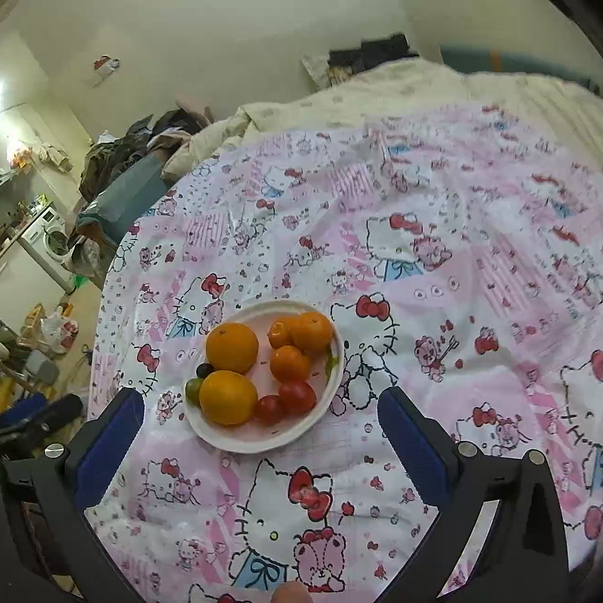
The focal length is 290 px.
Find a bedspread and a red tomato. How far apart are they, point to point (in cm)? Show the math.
Bedspread: pixel (471, 260), depth ≈ 26.9 cm
Red tomato: pixel (296, 394), depth ≈ 27.0 cm
Difference across the image ≈ 25.7 cm
Depth difference = 27.0 − 26.9 = 0.1 cm
Total distance = √(difference across the image² + depth difference²) = √(25.7² + 0.1²) = 25.7 cm
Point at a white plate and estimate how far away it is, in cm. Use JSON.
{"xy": [249, 438], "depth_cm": 27.5}
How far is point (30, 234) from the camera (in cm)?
195.4
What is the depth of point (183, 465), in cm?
28.1
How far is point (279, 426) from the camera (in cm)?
27.7
